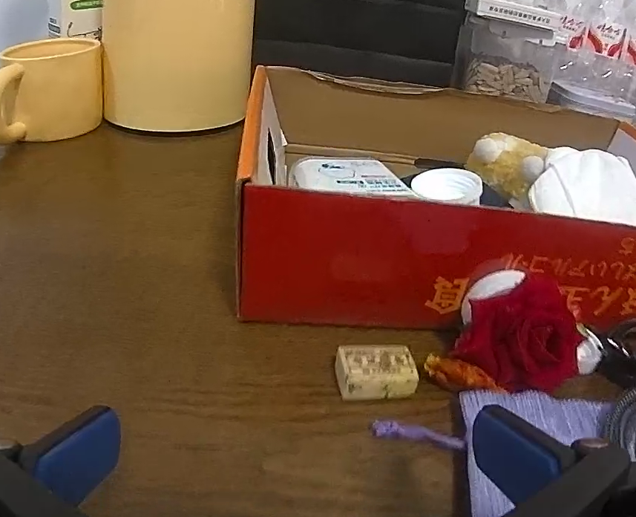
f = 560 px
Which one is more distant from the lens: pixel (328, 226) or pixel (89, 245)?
pixel (89, 245)
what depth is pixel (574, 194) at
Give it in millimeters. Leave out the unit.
309
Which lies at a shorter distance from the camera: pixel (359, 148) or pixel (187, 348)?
pixel (187, 348)
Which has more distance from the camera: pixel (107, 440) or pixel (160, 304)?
pixel (160, 304)
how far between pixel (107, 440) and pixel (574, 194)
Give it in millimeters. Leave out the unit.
289
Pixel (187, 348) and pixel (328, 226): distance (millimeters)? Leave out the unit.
83
